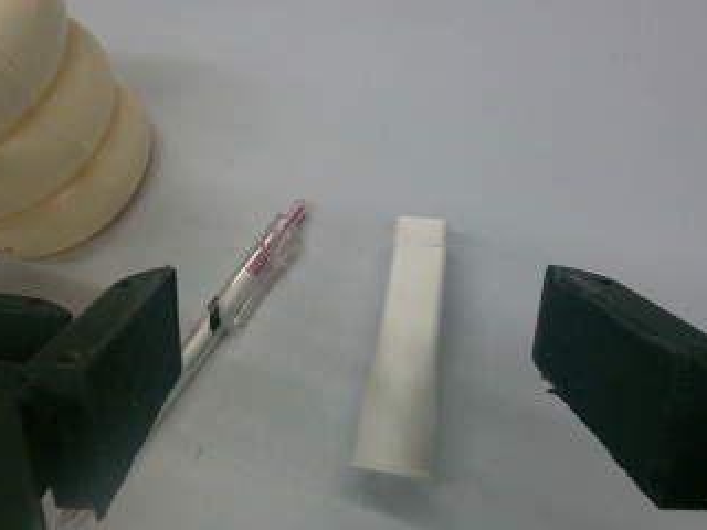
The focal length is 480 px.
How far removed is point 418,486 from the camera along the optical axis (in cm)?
15.6

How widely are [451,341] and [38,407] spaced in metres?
0.138

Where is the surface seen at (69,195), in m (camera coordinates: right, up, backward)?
(-0.116, 0.028, -0.185)

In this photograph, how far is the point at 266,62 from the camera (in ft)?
0.811

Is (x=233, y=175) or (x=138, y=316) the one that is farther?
(x=233, y=175)

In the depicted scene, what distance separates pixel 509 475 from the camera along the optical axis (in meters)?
0.155

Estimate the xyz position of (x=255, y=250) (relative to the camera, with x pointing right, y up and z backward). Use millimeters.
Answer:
(-40, 6, -191)

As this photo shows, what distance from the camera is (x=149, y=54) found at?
0.264 meters

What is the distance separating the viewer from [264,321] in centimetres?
18.6

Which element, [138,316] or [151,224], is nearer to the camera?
[138,316]

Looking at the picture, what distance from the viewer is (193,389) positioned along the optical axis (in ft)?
0.580

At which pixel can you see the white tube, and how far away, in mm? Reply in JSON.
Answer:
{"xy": [409, 341], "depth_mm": 155}

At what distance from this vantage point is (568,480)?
15.3 cm

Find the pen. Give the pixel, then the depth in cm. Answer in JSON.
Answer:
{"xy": [252, 274], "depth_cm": 18.8}

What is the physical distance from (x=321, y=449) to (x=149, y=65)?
225 millimetres

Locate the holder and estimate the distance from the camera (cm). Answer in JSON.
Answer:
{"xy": [12, 122], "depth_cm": 15.4}

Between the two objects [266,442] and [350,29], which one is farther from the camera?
[350,29]

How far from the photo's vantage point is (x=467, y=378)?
0.169 m

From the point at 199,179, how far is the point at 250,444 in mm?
122

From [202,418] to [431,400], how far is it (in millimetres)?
84
